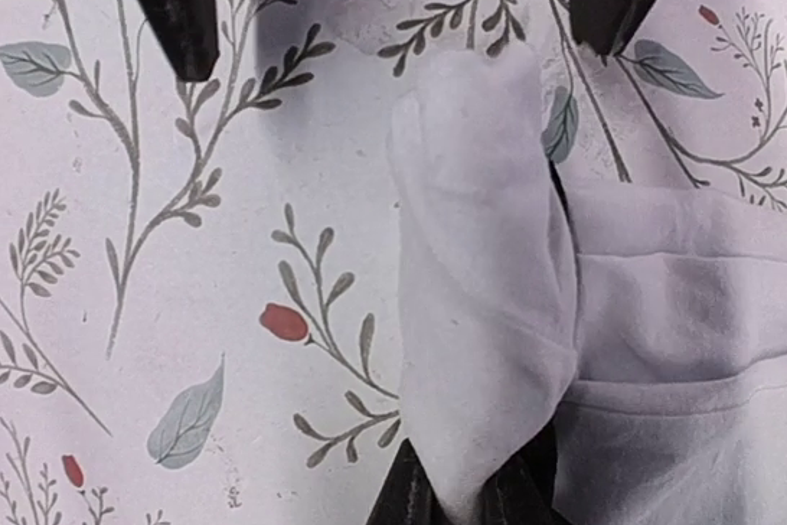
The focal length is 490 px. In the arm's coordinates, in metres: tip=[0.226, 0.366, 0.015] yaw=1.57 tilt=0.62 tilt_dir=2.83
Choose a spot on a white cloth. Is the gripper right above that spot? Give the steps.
White cloth: at (717, 339)
Spot straight below the gripper: (458, 456)
Offset right in the image: about 0.064 m
Offset up in the image: about 0.019 m
Image right, in the arm's axes = (cos(yaw), sin(yaw)) = (cos(1.57), sin(1.57)) = (0.001, 1.000)
Image up, in the arm's axes = (-sin(yaw), cos(yaw)) = (-1.000, 0.001)
Move = offset right * image right + offset up * image up = 0.064 * (0.001, 1.000) + 0.019 * (-1.000, 0.001) = (-0.019, 0.064) m
Goal = tip + move = (0.226, 0.366) + (-0.019, 0.064) = (0.207, 0.430) m
Distance to move = sqrt((-0.019)^2 + 0.064^2) = 0.067 m
Lined up (within 0.02 m)? 0.067 >= 0.02, so no
